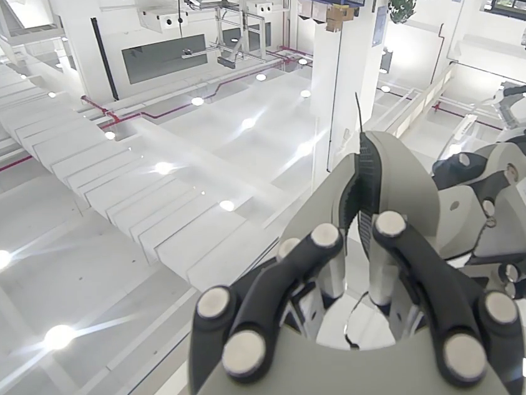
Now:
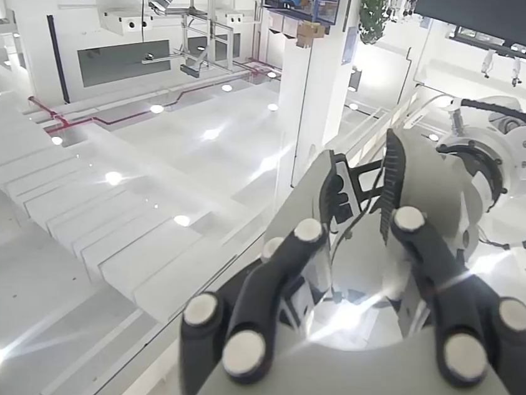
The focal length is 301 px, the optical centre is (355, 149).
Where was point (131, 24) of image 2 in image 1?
[169, 21]
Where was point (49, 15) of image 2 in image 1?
[93, 18]
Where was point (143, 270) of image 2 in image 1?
[194, 252]
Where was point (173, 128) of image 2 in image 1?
[214, 118]
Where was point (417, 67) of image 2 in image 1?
[450, 43]
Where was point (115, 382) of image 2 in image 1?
[173, 355]
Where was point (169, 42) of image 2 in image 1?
[205, 36]
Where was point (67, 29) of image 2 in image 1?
[110, 30]
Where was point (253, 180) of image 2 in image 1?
[290, 166]
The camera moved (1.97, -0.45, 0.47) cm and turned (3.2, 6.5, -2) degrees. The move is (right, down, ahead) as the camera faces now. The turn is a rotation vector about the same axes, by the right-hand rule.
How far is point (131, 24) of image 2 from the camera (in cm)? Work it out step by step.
In image 1: (169, 21)
Lens distortion: too large to triangulate
Estimated depth ≈ 410.7 cm
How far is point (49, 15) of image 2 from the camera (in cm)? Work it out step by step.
In image 1: (93, 18)
Lens distortion: too large to triangulate
Estimated depth ≈ 346.8 cm
